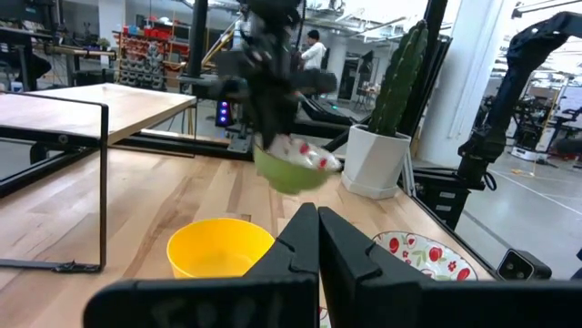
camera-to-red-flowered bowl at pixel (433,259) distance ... 15.3 inches
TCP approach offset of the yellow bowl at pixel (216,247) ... 9.7 inches
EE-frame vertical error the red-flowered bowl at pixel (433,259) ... 7.6 inches down
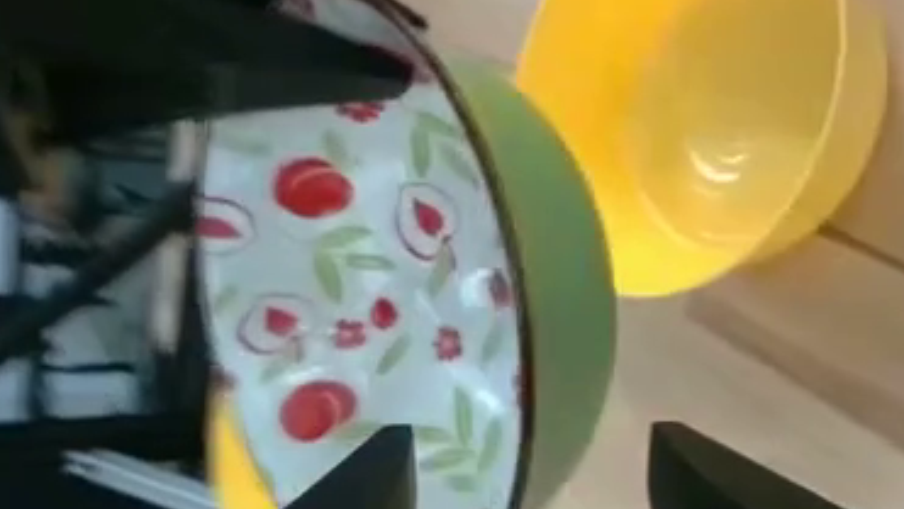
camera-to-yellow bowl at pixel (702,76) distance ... 10.3 inches
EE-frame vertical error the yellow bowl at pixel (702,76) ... 1.7 inches up
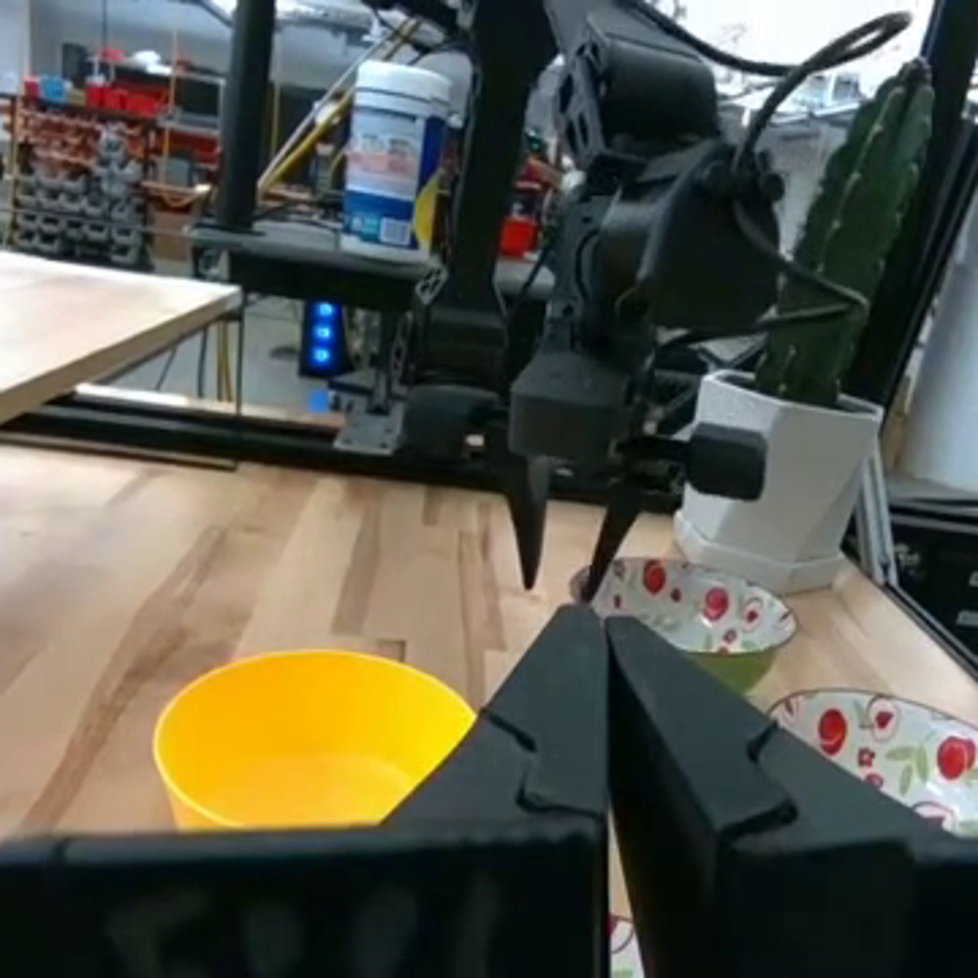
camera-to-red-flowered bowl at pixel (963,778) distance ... 15.0 inches
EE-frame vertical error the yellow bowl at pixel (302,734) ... 7.3 inches down
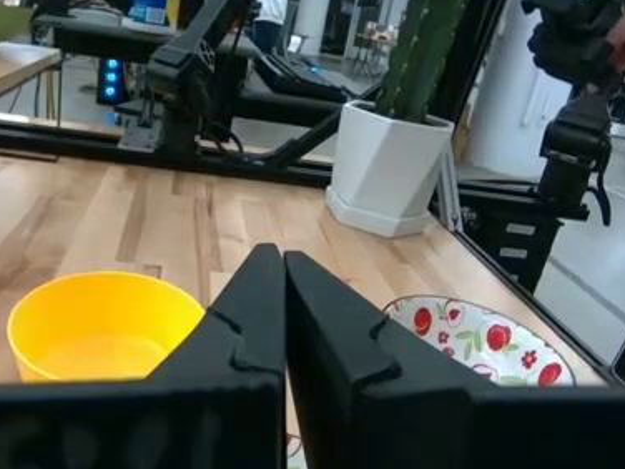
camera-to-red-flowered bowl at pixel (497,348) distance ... 15.1 inches
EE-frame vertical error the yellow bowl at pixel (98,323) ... 7.3 inches down
